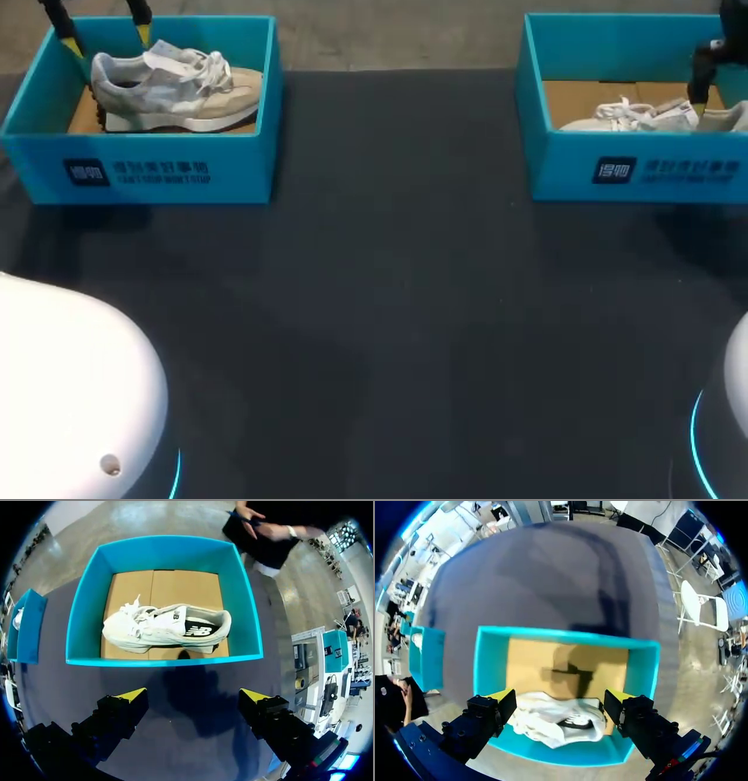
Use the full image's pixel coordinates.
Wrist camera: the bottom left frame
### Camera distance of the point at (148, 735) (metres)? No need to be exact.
Approximately 0.27 m.

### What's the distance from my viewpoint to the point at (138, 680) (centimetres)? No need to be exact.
Approximately 29 cm.

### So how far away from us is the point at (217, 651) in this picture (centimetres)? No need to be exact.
Approximately 32 cm.

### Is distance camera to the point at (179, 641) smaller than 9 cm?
No.

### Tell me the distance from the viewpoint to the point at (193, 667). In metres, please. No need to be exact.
Approximately 0.32 m.

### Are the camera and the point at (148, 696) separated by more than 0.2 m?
Yes.

